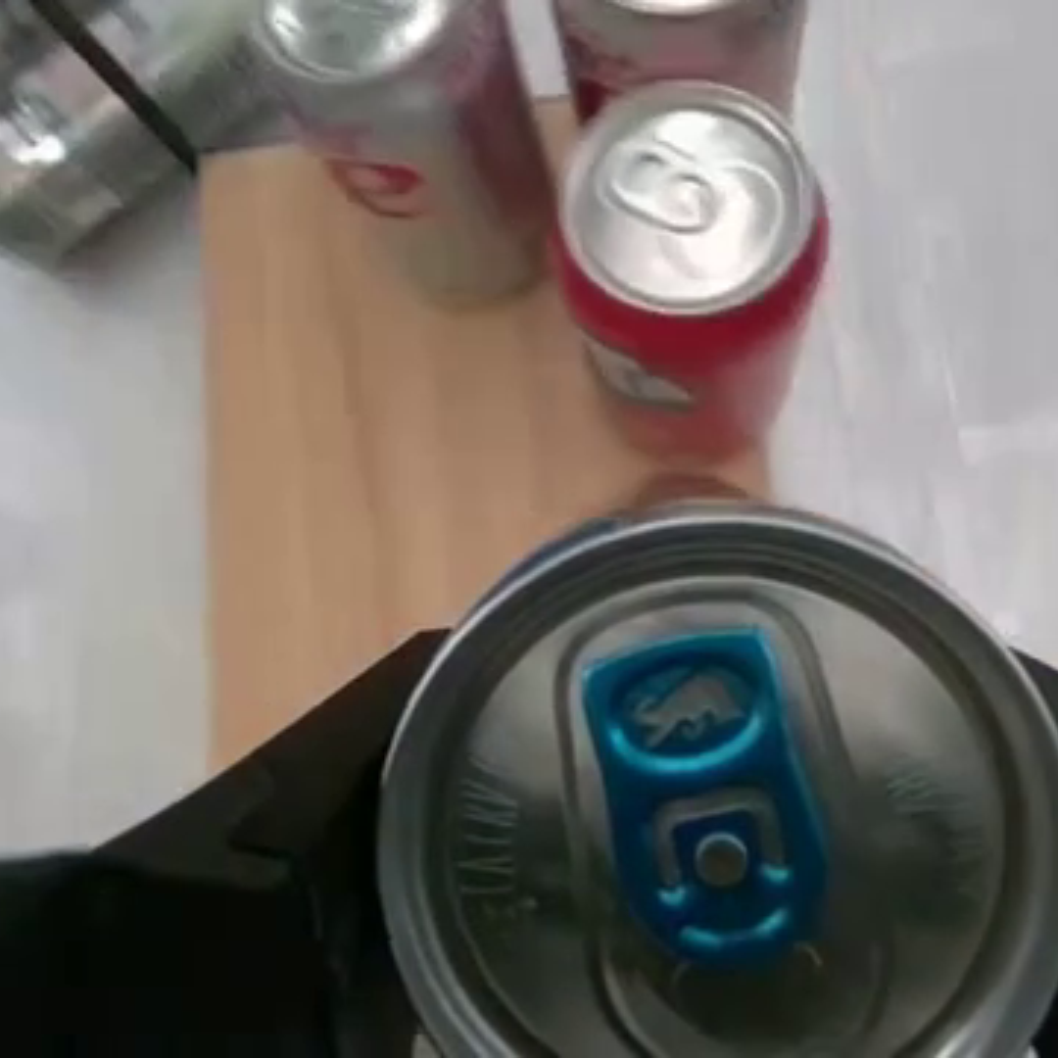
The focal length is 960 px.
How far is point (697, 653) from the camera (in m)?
0.069
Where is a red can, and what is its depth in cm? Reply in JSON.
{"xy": [695, 207], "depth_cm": 20.2}
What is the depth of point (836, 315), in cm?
36.6
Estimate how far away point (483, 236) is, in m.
0.285
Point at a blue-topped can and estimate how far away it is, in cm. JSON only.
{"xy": [727, 833], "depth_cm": 6.8}
